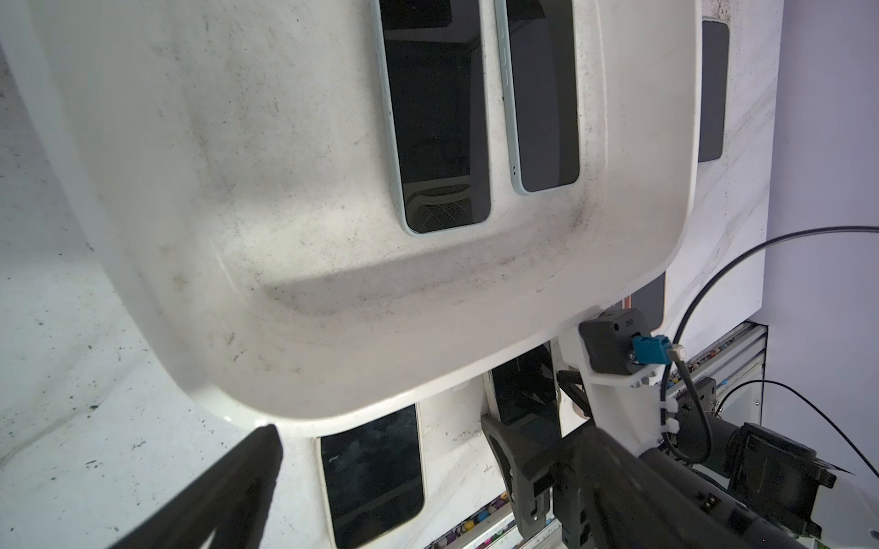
> How do I reposition the tool tip sideways and up or down so it's aimed at the phone at (428, 35)?
left: 0.3 cm, then up: 12.6 cm
> Measured only along the gripper's pointing direction, how far away from the fingertips is the phone at (428, 35)?
18.3 cm
